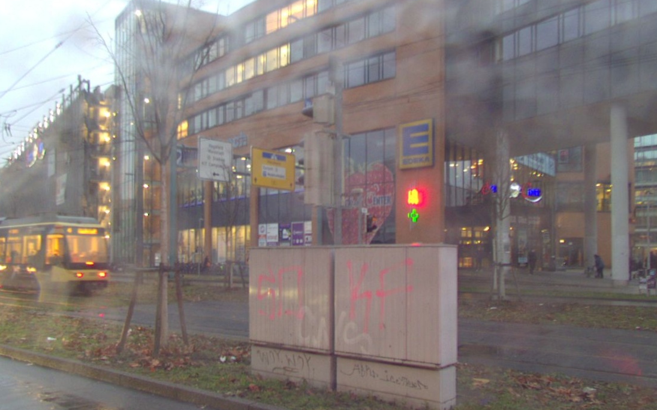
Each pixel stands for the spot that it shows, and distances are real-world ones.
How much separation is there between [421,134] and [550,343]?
30.3m

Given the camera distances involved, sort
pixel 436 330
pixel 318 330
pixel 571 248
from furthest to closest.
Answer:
pixel 571 248, pixel 318 330, pixel 436 330

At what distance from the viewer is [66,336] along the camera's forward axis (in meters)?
10.3

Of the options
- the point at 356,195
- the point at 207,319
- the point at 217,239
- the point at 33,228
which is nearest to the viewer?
the point at 356,195

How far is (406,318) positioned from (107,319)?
1145cm

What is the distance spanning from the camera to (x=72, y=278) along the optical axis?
895 inches

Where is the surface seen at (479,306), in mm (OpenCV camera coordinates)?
(1295, 859, 5281)

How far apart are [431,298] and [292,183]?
30.0 metres

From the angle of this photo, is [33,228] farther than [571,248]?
No

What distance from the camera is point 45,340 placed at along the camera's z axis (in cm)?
947

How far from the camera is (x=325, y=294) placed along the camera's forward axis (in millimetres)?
6025

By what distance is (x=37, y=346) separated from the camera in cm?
837

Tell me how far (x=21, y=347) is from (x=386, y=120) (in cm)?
3593

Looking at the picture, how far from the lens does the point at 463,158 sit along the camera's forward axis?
154 feet

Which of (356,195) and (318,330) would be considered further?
(356,195)

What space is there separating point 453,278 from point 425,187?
3531 cm

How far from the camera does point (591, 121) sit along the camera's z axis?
39.5 metres

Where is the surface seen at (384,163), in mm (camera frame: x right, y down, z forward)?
(3847, -2790, 43148)

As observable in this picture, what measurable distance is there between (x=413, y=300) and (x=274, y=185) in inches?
1131

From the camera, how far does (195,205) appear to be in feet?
196

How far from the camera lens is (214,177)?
30.2m

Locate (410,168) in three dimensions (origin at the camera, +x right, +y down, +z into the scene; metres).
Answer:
(5.34, -2.33, 40.79)

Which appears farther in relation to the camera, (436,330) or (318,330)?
(318,330)
